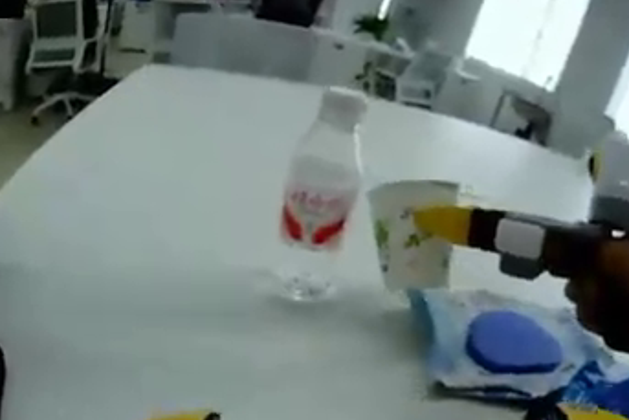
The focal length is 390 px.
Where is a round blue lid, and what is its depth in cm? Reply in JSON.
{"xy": [507, 340], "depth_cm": 34.7}
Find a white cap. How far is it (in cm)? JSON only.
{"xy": [343, 105], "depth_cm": 24.8}
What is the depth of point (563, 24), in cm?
282.9
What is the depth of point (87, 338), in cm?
22.3
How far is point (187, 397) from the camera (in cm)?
22.2
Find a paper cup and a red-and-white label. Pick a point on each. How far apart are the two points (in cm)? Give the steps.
Paper cup: at (413, 257), depth ≈ 29.6 cm
Red-and-white label: at (316, 215), depth ≈ 27.9 cm
Difference across the image ≈ 7.8 cm
Depth difference = 29.6 − 27.9 = 1.7 cm
Straight-line distance = √(difference across the image² + depth difference²) = √(7.8² + 1.7²) = 8.0 cm
